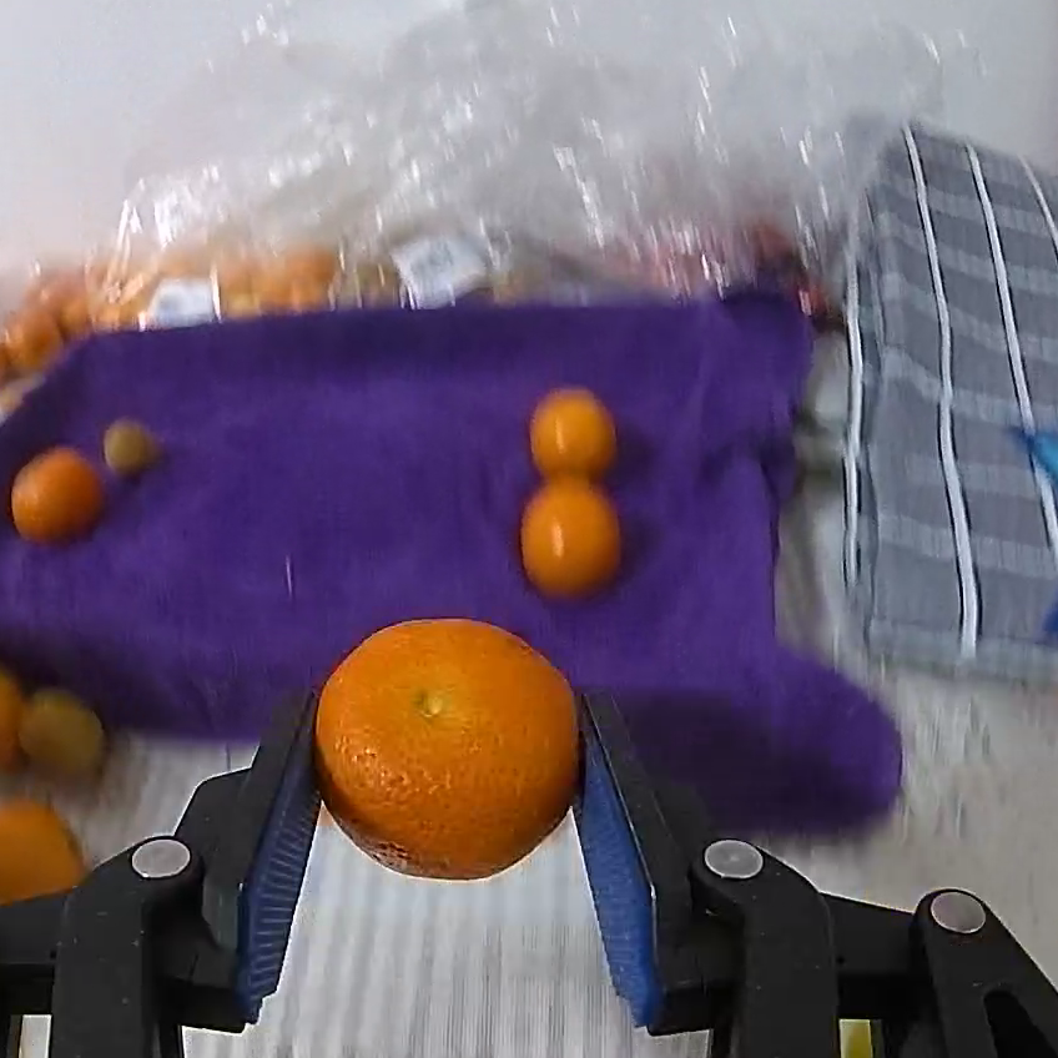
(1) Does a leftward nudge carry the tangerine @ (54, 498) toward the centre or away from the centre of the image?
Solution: away from the centre
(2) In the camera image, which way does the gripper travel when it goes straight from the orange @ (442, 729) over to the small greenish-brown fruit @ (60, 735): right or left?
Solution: left
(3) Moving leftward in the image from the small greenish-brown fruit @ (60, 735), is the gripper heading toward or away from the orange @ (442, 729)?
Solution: away from
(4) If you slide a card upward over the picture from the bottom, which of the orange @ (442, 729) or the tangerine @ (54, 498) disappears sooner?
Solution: the orange
